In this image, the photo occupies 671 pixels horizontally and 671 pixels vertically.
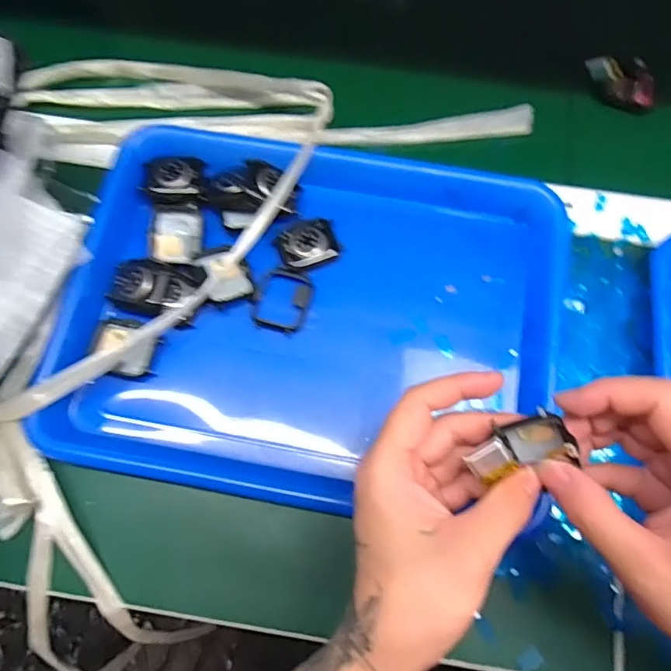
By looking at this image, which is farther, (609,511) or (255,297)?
(255,297)

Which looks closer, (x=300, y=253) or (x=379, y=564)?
(x=379, y=564)

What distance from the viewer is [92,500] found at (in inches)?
13.12

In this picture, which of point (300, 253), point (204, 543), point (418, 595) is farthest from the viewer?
point (300, 253)

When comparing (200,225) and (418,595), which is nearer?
(418,595)

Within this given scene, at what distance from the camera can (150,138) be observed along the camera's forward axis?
38.0 centimetres

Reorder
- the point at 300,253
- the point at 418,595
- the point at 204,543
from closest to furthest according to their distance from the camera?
the point at 418,595 → the point at 204,543 → the point at 300,253

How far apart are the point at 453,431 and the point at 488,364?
108mm

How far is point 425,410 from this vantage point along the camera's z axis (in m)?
0.250

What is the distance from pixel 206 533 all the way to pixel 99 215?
0.232m

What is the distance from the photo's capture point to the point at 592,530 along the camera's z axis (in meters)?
0.232

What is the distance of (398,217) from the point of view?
1.257 ft

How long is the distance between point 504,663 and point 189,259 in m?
0.328

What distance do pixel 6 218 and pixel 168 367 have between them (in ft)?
0.426

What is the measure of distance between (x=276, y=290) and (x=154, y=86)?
0.709ft

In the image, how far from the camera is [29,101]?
16.47 inches

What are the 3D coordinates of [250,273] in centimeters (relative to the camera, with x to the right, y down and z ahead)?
(-6.2, -4.5, 37.7)

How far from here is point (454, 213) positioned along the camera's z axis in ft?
1.255

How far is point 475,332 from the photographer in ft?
1.203

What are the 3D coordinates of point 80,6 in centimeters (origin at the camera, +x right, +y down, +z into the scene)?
(-41.6, -53.7, 84.8)

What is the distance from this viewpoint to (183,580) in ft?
1.081

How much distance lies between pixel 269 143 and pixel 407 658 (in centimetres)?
32.9

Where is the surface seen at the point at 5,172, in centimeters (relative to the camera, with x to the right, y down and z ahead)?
(-18.6, -9.2, 29.2)
